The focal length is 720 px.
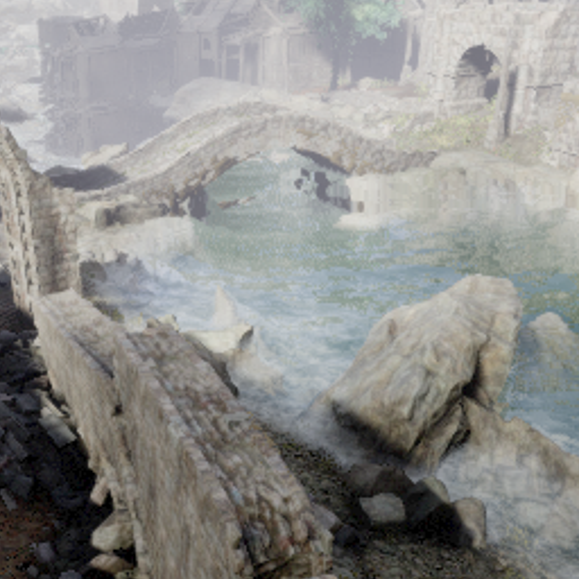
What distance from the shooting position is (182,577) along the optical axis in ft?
23.8

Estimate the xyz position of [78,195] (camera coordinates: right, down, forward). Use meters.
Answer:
(-9.23, -4.05, 30.35)

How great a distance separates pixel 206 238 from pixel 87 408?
20081 mm

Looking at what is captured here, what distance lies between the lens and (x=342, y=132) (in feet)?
120

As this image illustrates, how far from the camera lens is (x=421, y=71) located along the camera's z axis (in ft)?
188

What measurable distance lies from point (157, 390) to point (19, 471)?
496 centimetres

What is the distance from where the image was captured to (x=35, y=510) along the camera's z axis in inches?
409

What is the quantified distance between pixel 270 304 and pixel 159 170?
971cm

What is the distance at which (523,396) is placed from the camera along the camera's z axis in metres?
20.5

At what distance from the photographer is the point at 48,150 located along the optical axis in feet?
187

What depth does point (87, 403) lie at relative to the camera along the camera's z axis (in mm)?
11078

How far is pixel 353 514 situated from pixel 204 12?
75259 millimetres

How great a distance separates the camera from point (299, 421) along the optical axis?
16106 millimetres

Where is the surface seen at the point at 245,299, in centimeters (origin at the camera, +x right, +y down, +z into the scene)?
(-175, 40, 2641)

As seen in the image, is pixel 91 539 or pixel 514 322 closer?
pixel 91 539

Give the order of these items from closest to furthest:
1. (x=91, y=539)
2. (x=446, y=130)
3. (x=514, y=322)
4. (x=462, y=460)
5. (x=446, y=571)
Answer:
(x=91, y=539) < (x=446, y=571) < (x=462, y=460) < (x=514, y=322) < (x=446, y=130)

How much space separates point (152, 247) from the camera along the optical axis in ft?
93.8

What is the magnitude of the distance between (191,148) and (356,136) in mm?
8963

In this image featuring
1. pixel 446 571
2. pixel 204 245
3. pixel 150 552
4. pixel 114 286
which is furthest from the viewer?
pixel 204 245

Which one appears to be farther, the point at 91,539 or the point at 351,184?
the point at 351,184

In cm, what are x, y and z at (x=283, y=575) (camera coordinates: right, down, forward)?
(-8, 239, 603)

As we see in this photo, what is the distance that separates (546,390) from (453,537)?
9.73 m
